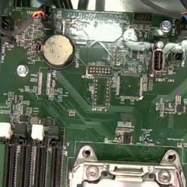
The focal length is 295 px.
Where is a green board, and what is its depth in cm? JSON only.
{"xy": [123, 83], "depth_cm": 19.7}
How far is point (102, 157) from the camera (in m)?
0.194
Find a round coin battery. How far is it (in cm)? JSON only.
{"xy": [58, 52], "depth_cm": 19.1}
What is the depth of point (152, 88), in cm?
19.7
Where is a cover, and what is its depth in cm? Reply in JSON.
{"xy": [123, 173], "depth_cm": 18.8}
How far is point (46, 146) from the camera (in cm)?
18.9
